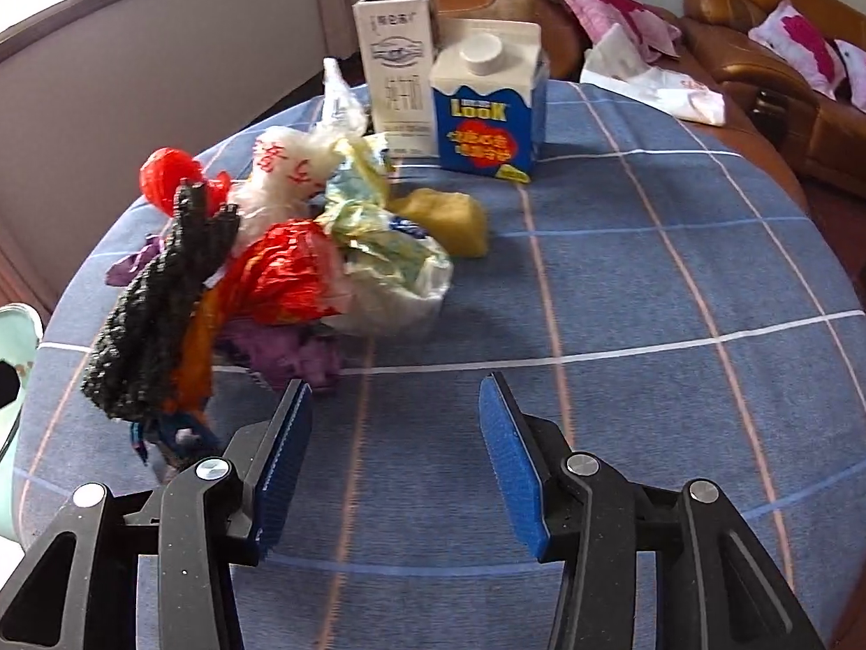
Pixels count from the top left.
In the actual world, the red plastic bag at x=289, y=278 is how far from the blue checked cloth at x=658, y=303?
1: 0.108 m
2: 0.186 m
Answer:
2
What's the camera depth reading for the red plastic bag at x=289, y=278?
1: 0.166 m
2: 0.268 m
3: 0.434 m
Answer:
1
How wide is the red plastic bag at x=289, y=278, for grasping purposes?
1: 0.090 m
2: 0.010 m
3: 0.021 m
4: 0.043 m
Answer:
4
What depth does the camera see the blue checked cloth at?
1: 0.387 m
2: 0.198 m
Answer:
2
